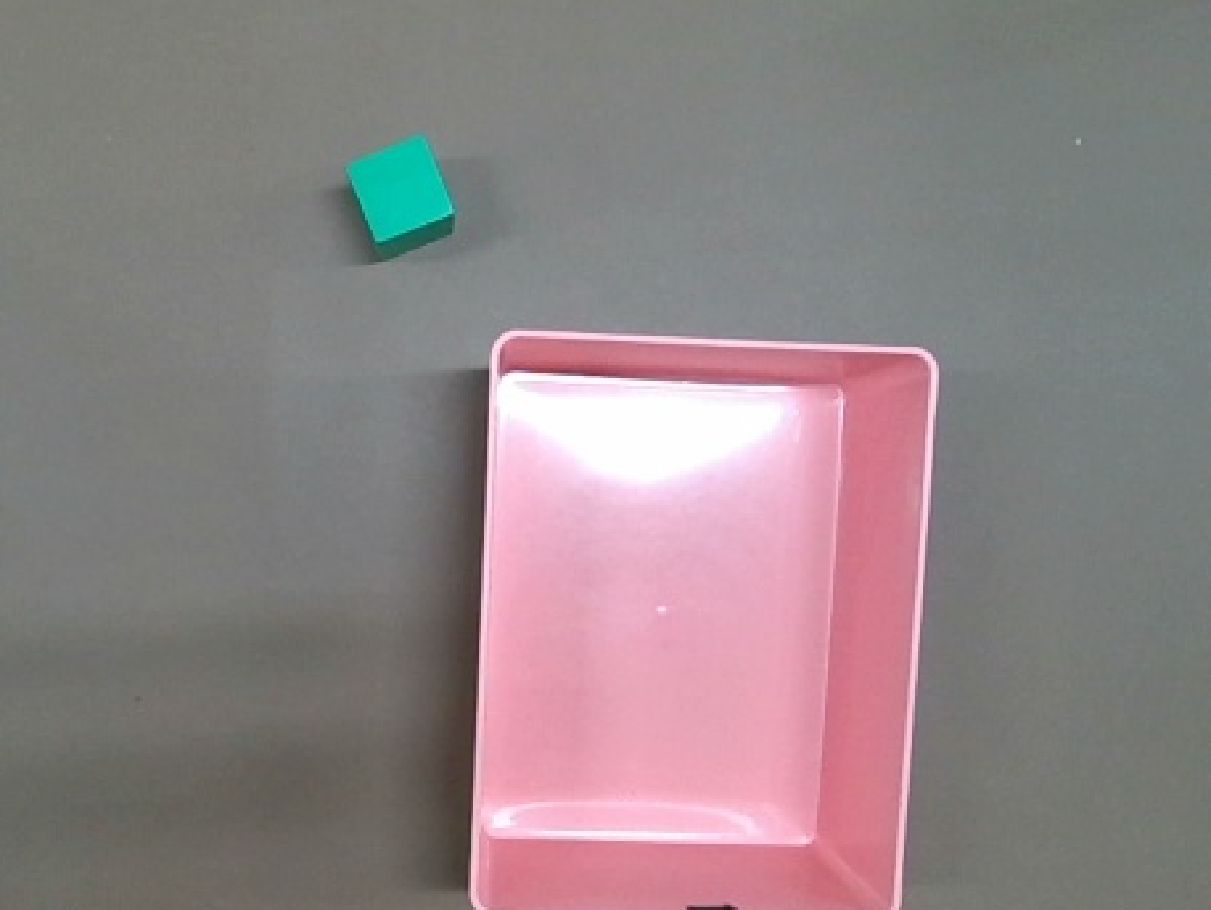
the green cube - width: 49 millimetres.
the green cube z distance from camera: 589 millimetres.
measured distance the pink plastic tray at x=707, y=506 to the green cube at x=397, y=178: 276 millimetres.
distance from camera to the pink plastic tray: 653 millimetres.
